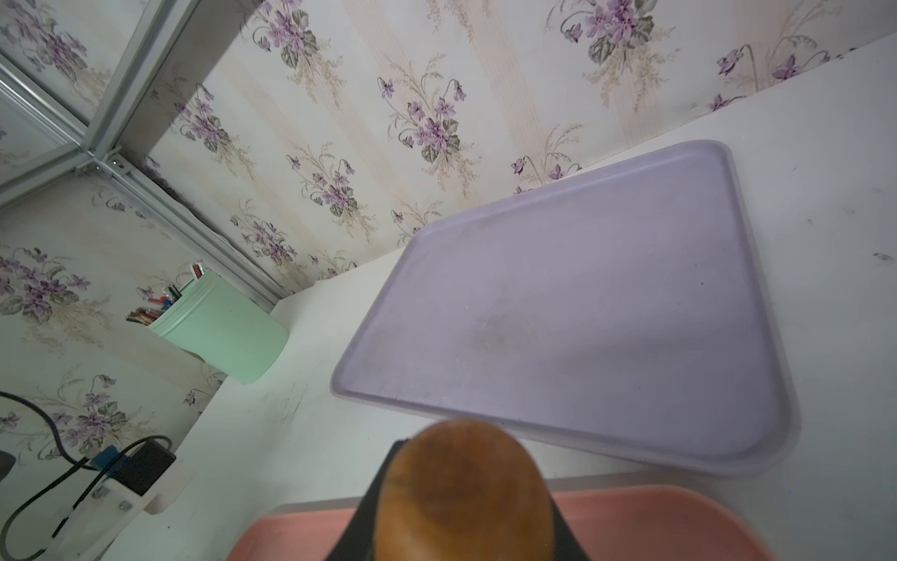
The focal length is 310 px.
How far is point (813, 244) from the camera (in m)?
0.194
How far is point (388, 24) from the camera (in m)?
0.370
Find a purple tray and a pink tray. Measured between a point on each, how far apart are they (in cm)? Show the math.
Purple tray: at (568, 316), depth: about 25.5 cm
Pink tray: at (652, 522), depth: about 15.1 cm
Gap across the image: about 8.1 cm
Depth gap = 25.5 - 15.1 = 10.4 cm
Straight-line distance = sqrt(gap across the image^2 + depth gap^2) = sqrt(8.1^2 + 10.4^2) = 13.2 cm
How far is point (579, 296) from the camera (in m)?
0.262
